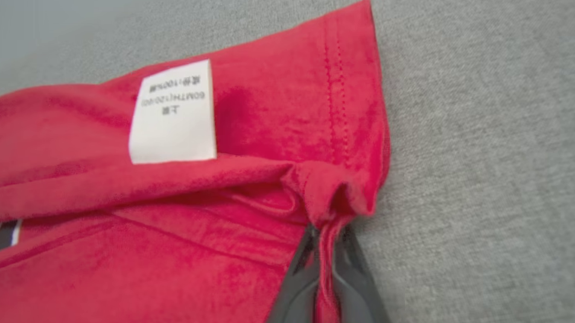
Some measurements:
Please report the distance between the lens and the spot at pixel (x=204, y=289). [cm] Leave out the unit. 9.2
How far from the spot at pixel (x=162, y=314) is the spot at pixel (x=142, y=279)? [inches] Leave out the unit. 0.6
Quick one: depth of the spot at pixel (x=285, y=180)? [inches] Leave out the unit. 3.7
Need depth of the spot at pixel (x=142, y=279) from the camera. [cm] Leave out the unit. 10.1
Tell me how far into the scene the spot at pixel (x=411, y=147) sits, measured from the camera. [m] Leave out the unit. 0.099
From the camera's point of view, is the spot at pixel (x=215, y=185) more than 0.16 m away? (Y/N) N
